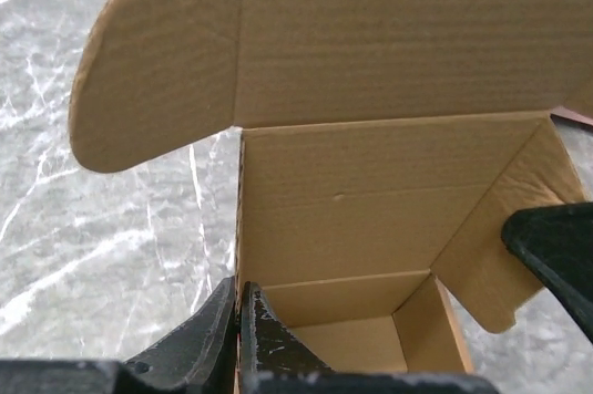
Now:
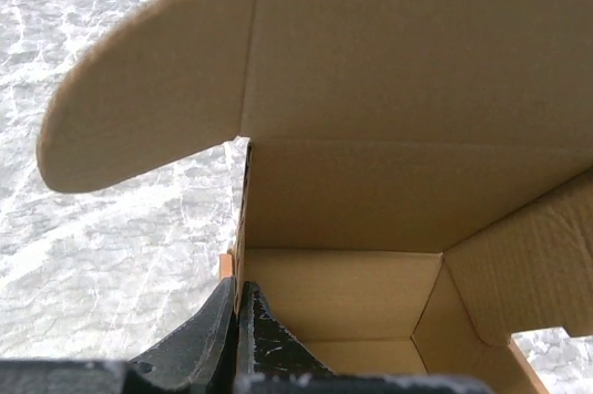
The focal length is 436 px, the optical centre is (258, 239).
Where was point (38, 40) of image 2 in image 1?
[4, 85]
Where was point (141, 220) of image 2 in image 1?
[119, 265]
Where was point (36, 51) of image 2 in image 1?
[3, 97]
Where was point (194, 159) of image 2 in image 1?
[166, 199]
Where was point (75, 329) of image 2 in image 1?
hidden
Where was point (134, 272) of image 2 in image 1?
[116, 318]
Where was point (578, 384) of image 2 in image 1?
[523, 389]
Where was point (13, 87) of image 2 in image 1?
out of view
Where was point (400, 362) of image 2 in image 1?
hidden
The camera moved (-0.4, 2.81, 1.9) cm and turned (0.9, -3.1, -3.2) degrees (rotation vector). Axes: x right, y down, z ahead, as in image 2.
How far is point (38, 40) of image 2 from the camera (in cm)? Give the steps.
In image 1: (4, 85)
Lens distortion: small
Without the rotation = (4, 85) rotated by (-0.9, 3.1, 3.2) degrees = (44, 84)
Disparity in y = 84 - 40 = 44 px
Pixels from centre = 84 - 239 = -155 px
Depth = (focal length × move down - pixels from centre × move ahead) / disparity = (436 × 2.81 - (-155) × 1.9) / 44 = (1225.16 - (-294.5)) / 44 = 1519.66 / 44 = 34.5 cm
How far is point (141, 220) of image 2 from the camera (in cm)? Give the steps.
In image 1: (119, 265)
Lens distortion: small
Without the rotation = (119, 265) rotated by (-0.9, 3.1, 3.2) degrees = (143, 264)
Disparity in y = 264 - 220 = 44 px
Pixels from centre = 264 - 239 = 25 px
Depth = (focal length × move down - pixels from centre × move ahead) / disparity = (436 × 2.81 - 25 × 1.9) / 44 = (1225.16 - 47.5) / 44 = 1177.66 / 44 = 26.8 cm
